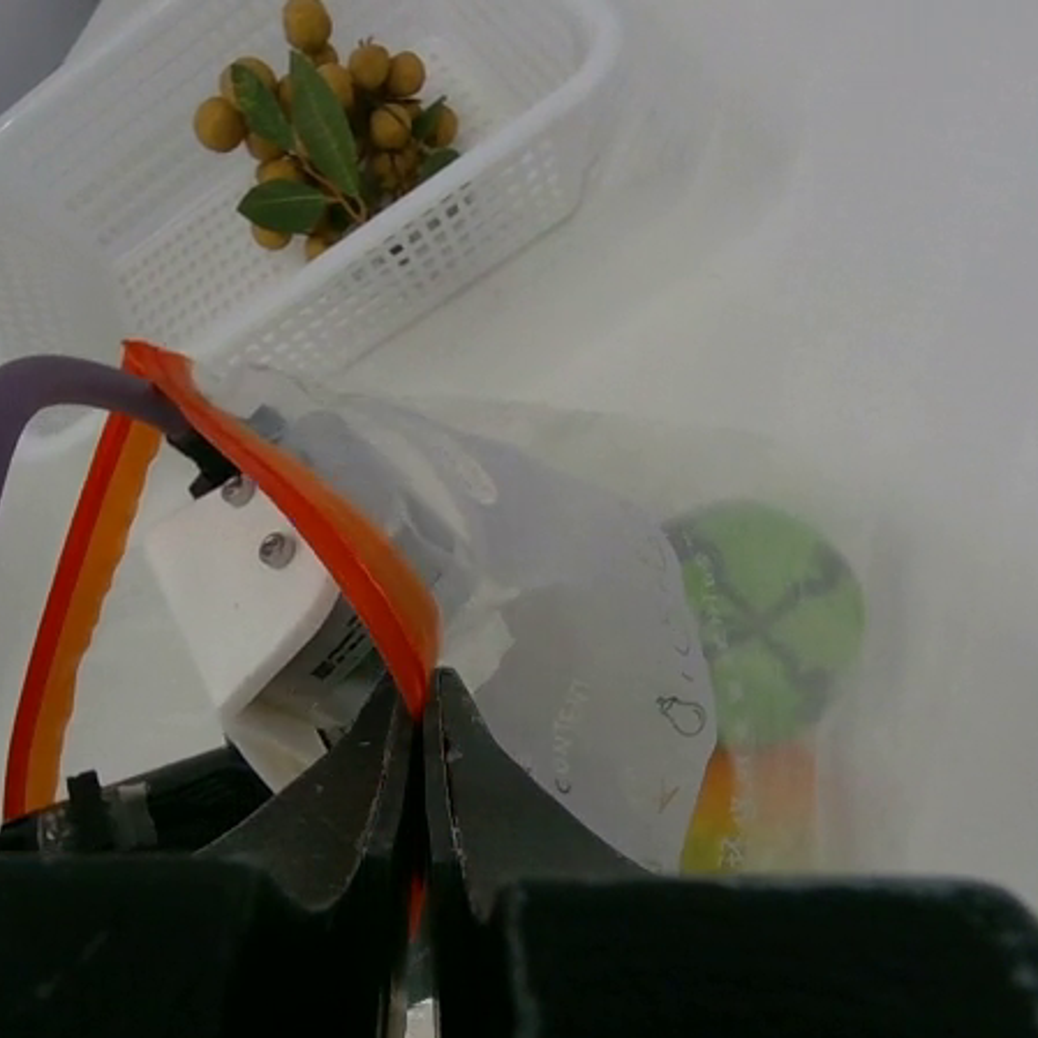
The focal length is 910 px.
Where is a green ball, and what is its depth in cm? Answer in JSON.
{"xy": [775, 595], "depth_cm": 38.0}
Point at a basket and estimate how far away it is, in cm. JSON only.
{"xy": [98, 232], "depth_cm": 59.1}
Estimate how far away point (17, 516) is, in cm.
55.9
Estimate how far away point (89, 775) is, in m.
0.19
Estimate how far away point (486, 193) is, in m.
0.43
